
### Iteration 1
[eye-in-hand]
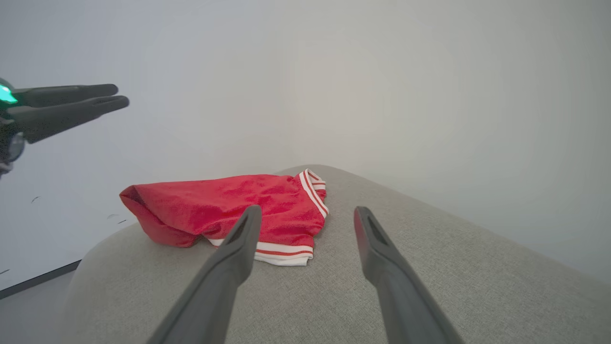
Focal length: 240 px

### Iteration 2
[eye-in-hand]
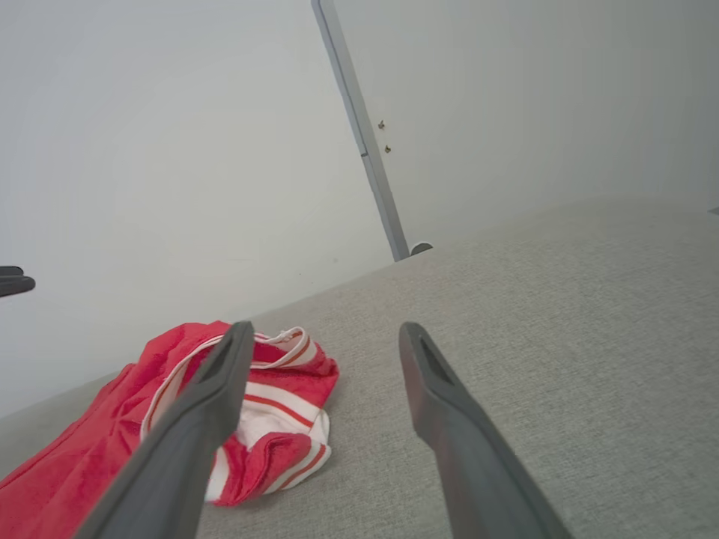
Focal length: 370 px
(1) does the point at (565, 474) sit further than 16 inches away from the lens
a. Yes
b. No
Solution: b
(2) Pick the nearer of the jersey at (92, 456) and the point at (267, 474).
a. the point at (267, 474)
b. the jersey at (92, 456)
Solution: a
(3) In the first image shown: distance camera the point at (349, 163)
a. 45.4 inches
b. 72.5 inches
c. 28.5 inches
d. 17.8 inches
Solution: c
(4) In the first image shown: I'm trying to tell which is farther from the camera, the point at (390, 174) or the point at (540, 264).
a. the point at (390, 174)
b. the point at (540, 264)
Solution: a
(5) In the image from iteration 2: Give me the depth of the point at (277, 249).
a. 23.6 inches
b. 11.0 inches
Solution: a
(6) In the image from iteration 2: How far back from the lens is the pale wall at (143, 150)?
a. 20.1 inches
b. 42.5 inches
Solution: a
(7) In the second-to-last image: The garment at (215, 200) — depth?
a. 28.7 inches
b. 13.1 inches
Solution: b
